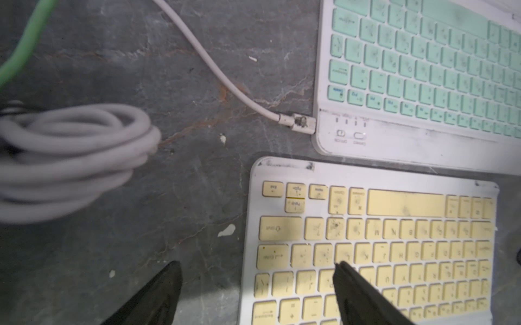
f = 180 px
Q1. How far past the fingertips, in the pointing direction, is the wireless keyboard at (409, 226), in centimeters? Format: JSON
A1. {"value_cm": 4.8}

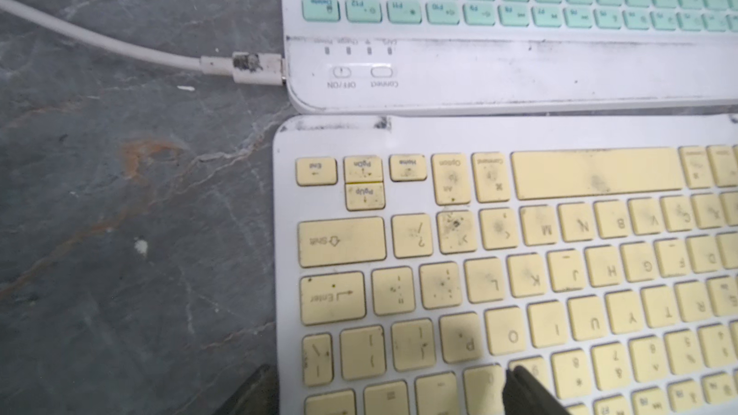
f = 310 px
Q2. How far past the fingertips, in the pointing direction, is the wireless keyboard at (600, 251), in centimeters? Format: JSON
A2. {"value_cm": 3.9}

